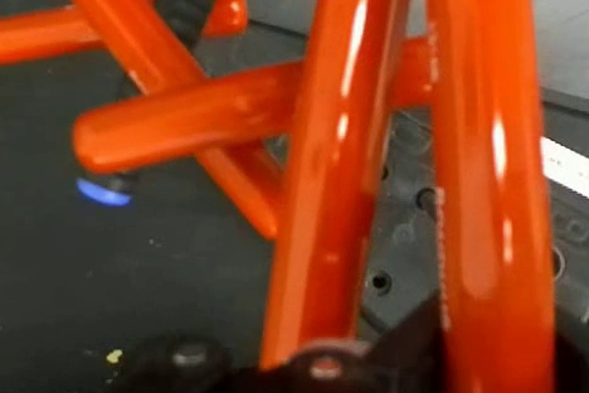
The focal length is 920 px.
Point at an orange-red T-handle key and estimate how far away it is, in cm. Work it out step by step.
Location: (495, 246)
Opposite edges: (438, 218), (548, 211)
Size in pixels = √((548 - 438)² + (218 - 211)²) = 110 px
True size ≈ 1.7 cm
Distance = focal length × true size / size in pixels = 920 × 1.7 / 110 = 14.2 cm
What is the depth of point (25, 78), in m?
0.41
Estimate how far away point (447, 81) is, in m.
0.15
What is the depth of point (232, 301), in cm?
44.3
